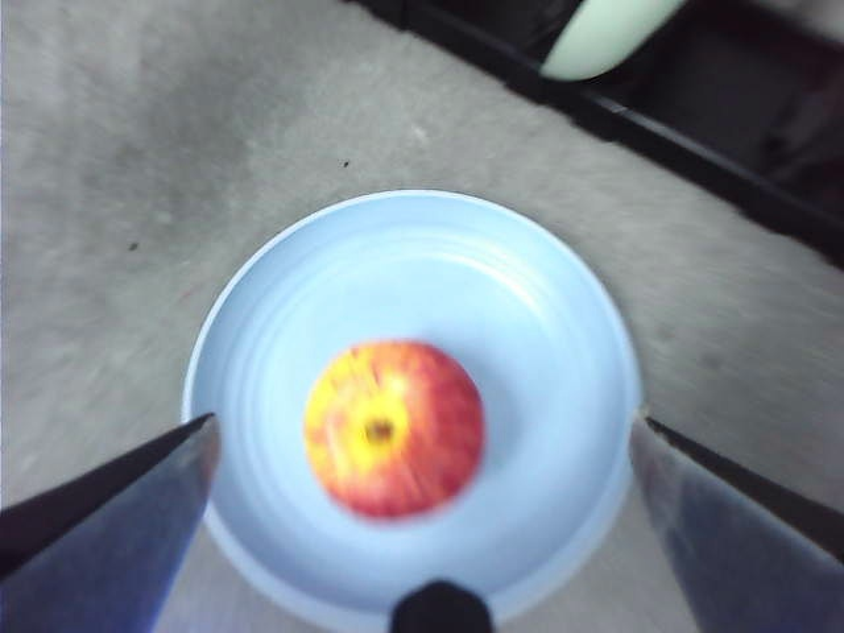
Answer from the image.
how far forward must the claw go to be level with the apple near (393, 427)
Estimated 70mm.
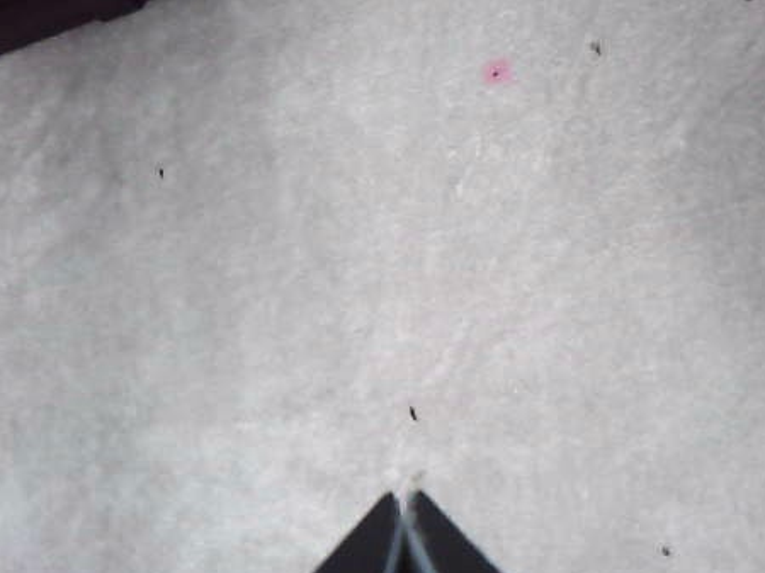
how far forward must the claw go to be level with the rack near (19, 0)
Estimated 281mm.
